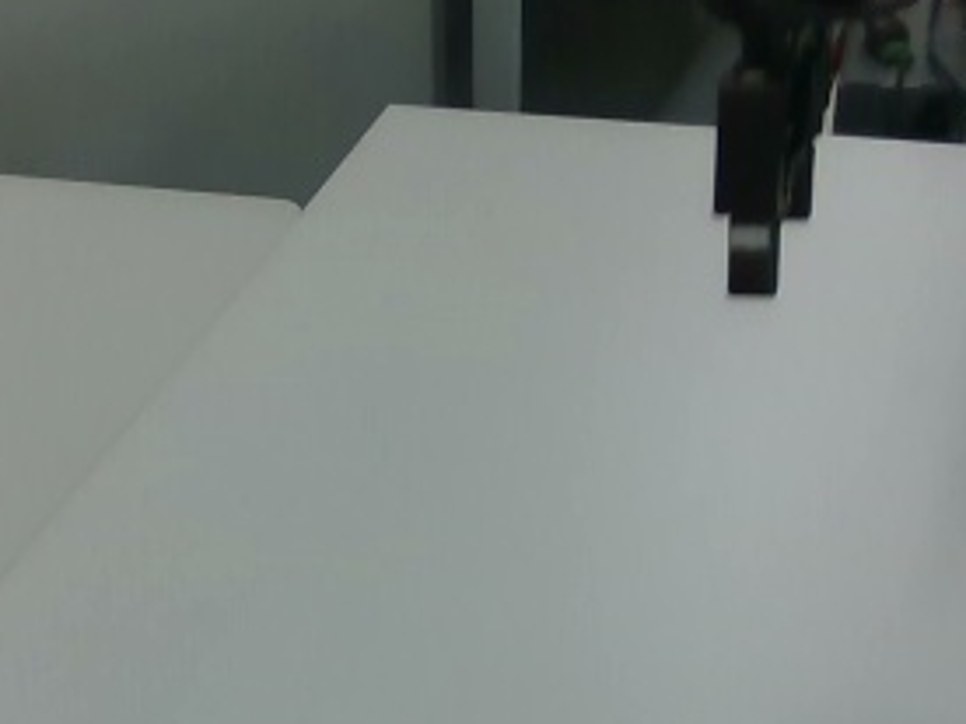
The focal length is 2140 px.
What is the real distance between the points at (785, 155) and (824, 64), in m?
0.056
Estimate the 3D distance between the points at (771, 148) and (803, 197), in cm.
13.2
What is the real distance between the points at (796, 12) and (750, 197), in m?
0.077
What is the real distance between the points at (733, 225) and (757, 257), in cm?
1.8
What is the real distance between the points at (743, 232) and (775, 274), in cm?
2.6
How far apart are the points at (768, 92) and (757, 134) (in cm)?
1.9
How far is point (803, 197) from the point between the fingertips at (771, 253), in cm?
4.6
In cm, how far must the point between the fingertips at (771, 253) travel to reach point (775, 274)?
5.1
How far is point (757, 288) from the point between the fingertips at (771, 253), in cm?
5.5
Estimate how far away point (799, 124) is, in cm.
92.0
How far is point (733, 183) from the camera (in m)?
0.927
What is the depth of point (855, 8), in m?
0.903
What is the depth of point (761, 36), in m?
0.902
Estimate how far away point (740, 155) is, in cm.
89.8
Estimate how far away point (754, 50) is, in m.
0.906
